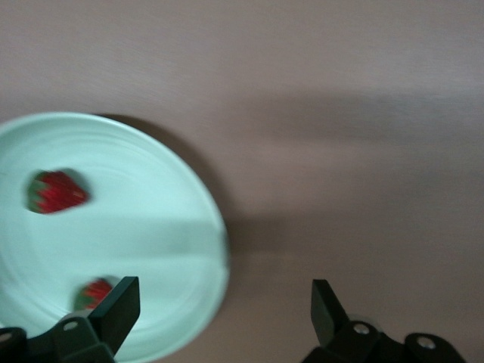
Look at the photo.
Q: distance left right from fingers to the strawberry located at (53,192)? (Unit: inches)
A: left: 4.6
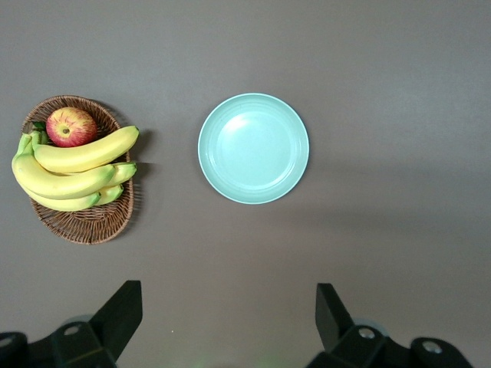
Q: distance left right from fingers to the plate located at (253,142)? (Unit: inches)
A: right: 0.8
